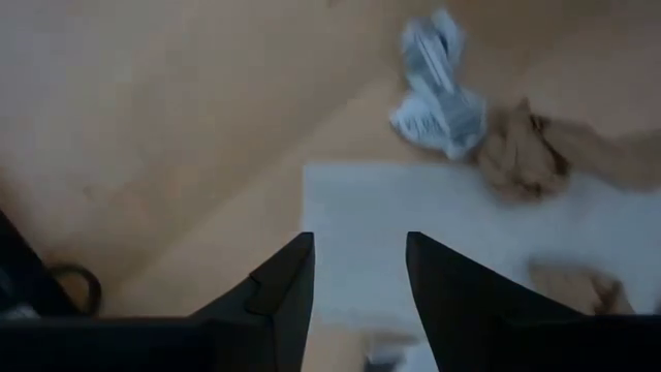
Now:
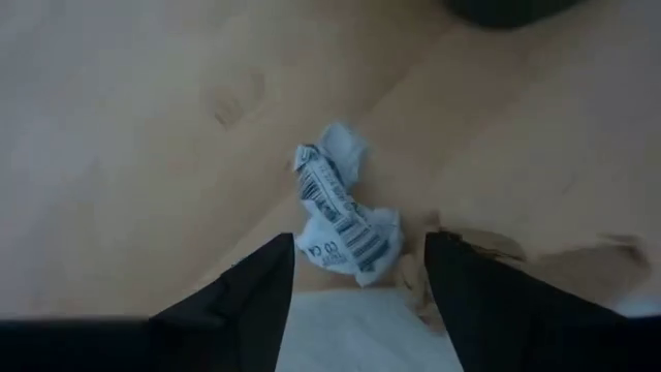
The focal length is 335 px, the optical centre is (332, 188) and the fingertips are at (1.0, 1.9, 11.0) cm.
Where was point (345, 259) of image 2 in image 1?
[441, 133]
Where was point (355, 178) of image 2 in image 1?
[457, 61]
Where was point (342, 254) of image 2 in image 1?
[438, 128]
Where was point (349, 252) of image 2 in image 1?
[448, 126]
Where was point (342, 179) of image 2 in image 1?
[448, 59]
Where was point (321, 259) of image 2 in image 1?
[416, 133]
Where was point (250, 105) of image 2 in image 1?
out of view
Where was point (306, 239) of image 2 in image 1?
[404, 113]
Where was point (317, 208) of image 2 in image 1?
[424, 83]
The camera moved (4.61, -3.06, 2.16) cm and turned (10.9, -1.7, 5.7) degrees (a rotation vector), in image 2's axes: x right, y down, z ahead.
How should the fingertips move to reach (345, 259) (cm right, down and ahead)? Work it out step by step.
Same point in image 1: (441, 133)
Lens distortion: small
Corrected for the turn = (441, 133) rotated by (-10.9, 1.7, -5.7) degrees = (447, 186)
Disparity in x = 447 - 345 = 102 px
Pixels from centre = 447 - 332 = 115 px
Depth = (focal length × move right - pixels from centre × move ahead) / disparity = (335 × 4.61 - 115 × 2.16) / 102 = (1544.35 - 248.4) / 102 = 1295.95 / 102 = 12.7 cm
Right of the camera = (x - centre x) × depth / focal length = (345 - 332) × 12.7 / 335 = 0.5 cm
Down from the camera = (y - centre y) × depth / focal length = (259 - 188) × 12.7 / 335 = 2.7 cm
Offset = (right, down, depth) - fingertips = (0.5, 2.7, 12.7) - (1.0, 1.9, 11.0) = (-0.5, 0.8, 1.7) cm
Is that point where the fingertips would close? maybe
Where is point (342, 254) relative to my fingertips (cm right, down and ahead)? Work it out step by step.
Same point in image 1: (438, 128)
Lens distortion: small
Corrected for the turn = (438, 128) rotated by (-10.9, 1.7, -5.7) degrees = (444, 181)
Disparity in x = 444 - 342 = 102 px
Pixels from centre = 444 - 332 = 112 px
Depth = (focal length × move right - pixels from centre × move ahead) / disparity = (335 × 4.61 - 112 × 2.16) / 102 = (1544.35 - 241.92) / 102 = 1302.43 / 102 = 12.8 cm
Right of the camera = (x - centre x) × depth / focal length = (342 - 332) × 12.8 / 335 = 0.4 cm
Down from the camera = (y - centre y) × depth / focal length = (254 - 188) × 12.8 / 335 = 2.5 cm
Offset = (right, down, depth) - fingertips = (0.4, 2.5, 12.8) - (1.0, 1.9, 11.0) = (-0.6, 0.6, 1.8) cm
Is that point where the fingertips would close? maybe
